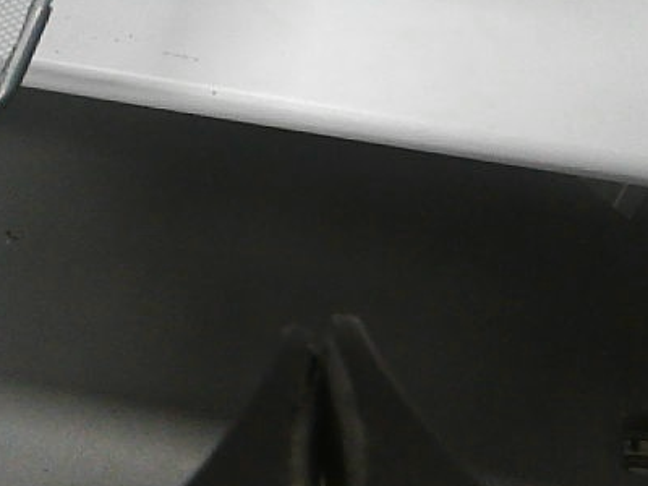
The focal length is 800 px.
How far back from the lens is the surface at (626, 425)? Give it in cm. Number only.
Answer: 108.0
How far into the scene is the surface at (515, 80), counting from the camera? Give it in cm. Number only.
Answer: 42.5
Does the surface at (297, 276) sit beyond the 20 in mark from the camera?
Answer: Yes.
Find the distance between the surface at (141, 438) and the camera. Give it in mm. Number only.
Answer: 1092
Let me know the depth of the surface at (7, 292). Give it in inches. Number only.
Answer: 46.0
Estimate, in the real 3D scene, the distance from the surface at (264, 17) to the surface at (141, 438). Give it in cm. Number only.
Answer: 78.6
